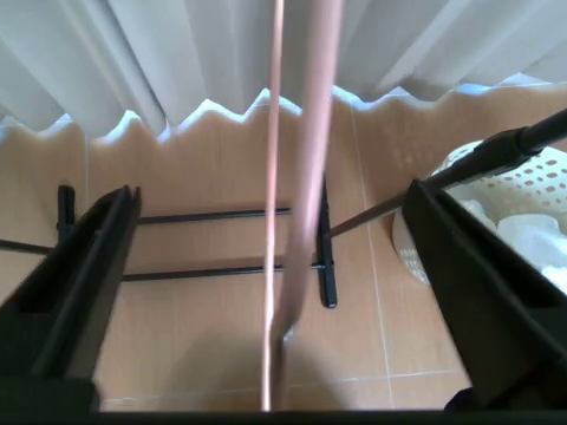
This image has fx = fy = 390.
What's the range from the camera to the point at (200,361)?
104.9 cm
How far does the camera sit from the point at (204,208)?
112.4 cm
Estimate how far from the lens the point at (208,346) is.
105.9 cm
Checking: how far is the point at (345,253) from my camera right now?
114.5 cm
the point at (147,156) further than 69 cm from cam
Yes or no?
Yes
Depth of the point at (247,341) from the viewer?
107.3 cm
